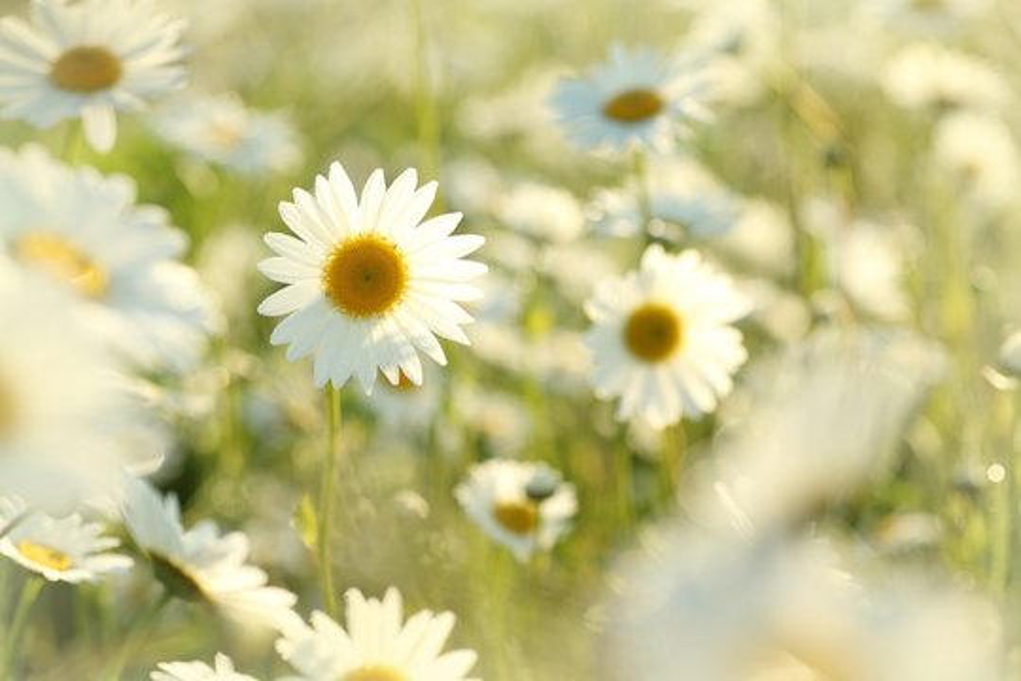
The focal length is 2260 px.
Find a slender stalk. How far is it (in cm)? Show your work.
Pixel: (328, 500)
Opposite edges: (328, 611), (333, 386)
Span in the image = √((333 − 328)² + (611 − 386)²) = 225 px
True span ≈ 4.3 cm
Depth = focal length × true span ÷ span in the image = 2260 × 4.3 ÷ 225 = 43.2 cm
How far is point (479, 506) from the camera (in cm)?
54.3
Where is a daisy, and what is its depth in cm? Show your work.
Pixel: (369, 279)
Opposite edges: (367, 392), (373, 173)
Span in the image = √((373 − 367)² + (392 − 173)²) = 219 px
True span ≈ 4.4 cm
Depth = focal length × true span ÷ span in the image = 2260 × 4.4 ÷ 219 = 45.4 cm
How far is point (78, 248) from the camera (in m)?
0.478
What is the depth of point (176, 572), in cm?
43.8
